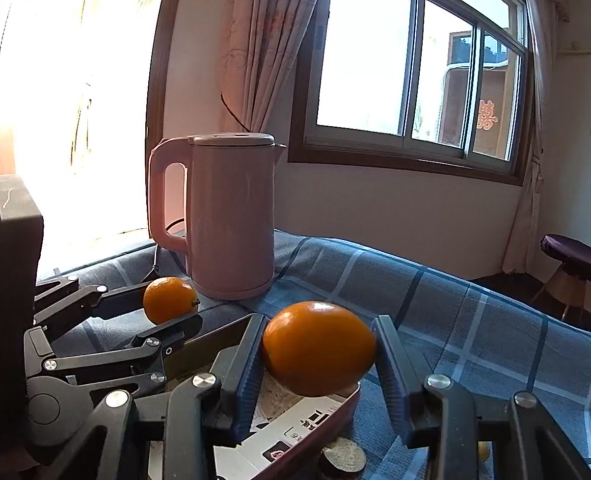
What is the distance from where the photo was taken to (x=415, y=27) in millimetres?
1152

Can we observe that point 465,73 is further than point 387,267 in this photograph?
Yes

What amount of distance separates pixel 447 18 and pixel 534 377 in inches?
71.78

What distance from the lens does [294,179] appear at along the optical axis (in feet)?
3.944

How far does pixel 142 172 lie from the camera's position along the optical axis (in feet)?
3.400

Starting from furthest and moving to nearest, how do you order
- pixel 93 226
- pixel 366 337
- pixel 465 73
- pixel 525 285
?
1. pixel 525 285
2. pixel 465 73
3. pixel 93 226
4. pixel 366 337

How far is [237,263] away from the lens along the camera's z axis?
419mm

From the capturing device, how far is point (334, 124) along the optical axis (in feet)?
4.166

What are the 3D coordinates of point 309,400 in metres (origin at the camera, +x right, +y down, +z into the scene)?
(0.012, 0.158, 0.268)

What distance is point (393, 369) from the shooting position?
0.078 m

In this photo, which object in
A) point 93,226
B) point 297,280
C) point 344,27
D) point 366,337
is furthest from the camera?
point 93,226

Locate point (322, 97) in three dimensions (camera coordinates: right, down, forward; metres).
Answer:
(0.109, -0.615, 1.197)

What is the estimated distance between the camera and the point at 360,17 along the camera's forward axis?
3.576 feet

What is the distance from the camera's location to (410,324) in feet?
1.240

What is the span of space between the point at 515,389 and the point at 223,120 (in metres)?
1.096

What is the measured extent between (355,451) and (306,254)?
1.143 feet

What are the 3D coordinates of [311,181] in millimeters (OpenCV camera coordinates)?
(66, -240, 1229)

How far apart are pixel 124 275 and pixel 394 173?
4.096ft

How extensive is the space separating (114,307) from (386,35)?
60.56 inches

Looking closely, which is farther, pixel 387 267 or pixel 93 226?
pixel 93 226

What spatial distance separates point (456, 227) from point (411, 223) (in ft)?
1.305

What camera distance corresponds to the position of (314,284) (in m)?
0.466
